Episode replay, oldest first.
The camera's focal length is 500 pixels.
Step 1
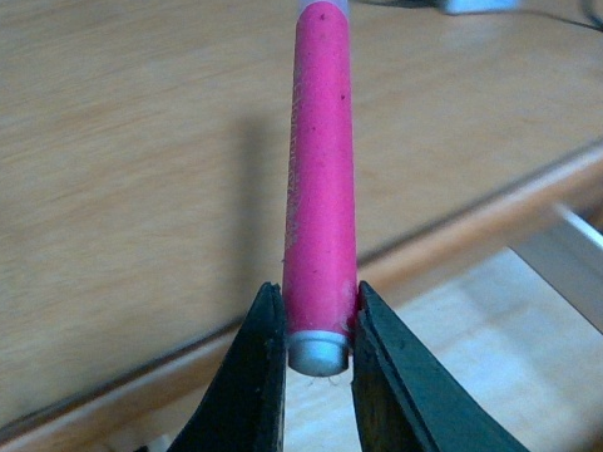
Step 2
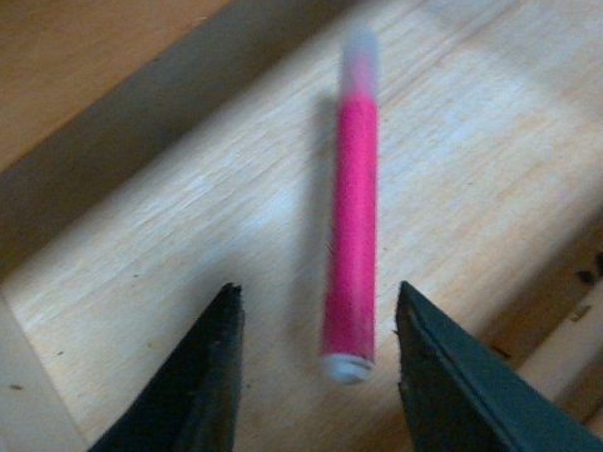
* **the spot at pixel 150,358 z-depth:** 0.22 m.
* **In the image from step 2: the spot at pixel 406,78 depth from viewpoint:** 0.28 m.
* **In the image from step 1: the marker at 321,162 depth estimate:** 0.11 m.
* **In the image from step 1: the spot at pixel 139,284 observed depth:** 0.19 m.
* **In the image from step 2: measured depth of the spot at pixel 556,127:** 0.25 m.
